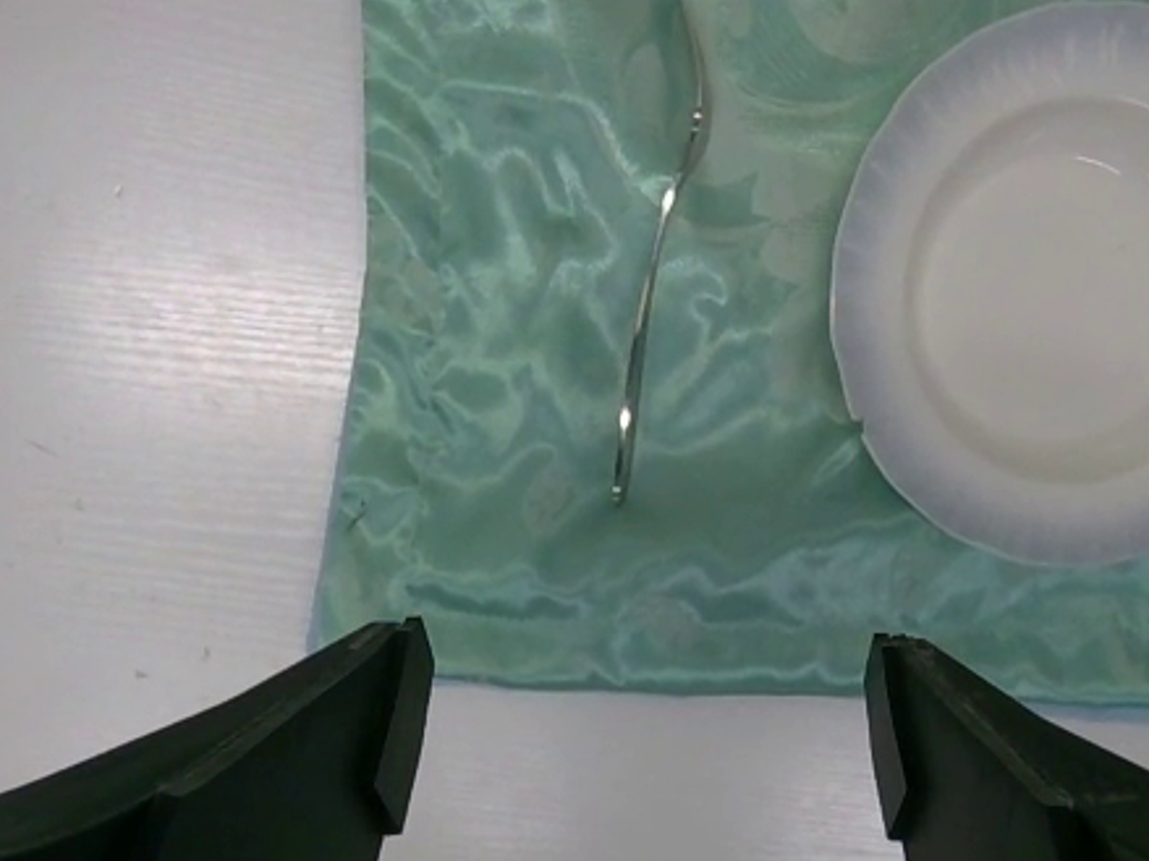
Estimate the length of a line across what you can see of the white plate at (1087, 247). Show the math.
True span ≈ 20.7 cm
Opposite edges: (1087, 3), (1087, 563)
Span in pixels = 563 − 3 = 560 px
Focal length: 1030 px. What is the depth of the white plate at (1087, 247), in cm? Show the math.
Distance = focal length × true span / span in pixels = 1030 × 20.7 / 560 = 38.1 cm
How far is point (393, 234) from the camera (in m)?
0.378
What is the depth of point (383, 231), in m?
0.378
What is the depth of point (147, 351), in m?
0.377
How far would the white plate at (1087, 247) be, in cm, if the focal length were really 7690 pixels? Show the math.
Distance = focal length × true span / span in pixels = 7690 × 20.7 / 560 = 284.3 cm
